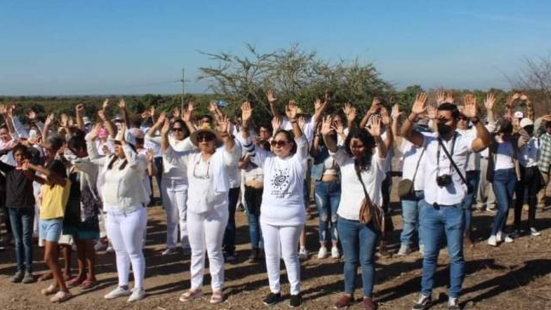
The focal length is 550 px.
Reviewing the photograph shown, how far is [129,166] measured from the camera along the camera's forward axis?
236 inches

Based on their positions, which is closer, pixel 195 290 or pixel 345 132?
pixel 195 290

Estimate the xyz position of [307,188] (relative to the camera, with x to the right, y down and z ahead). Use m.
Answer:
(0.51, 0.54, 8.92)

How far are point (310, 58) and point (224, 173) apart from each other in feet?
42.4

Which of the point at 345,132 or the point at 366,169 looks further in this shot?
the point at 345,132

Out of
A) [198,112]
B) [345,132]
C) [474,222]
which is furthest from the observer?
[198,112]

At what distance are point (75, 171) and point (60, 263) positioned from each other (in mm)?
1909

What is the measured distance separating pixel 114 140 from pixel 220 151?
1189 millimetres

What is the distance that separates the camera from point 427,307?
5.63m

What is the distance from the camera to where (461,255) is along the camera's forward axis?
5.33 metres

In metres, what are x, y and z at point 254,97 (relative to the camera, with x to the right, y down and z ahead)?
(-0.68, -1.84, 17.76)

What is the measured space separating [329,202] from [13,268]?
438 centimetres

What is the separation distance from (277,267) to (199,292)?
39.8 inches

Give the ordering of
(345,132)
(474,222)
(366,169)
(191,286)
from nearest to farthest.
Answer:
(366,169), (191,286), (345,132), (474,222)

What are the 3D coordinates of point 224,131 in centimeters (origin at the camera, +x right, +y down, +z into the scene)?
(-53, -25, 583)

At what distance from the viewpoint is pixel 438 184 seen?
17.4 feet

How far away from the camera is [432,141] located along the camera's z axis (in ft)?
17.8

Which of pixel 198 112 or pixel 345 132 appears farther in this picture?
pixel 198 112

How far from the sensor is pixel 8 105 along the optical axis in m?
10.3

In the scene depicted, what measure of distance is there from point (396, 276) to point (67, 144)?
14.1 ft

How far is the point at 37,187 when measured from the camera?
8.36 meters

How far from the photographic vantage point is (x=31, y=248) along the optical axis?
6887 mm

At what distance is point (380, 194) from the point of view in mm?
5491
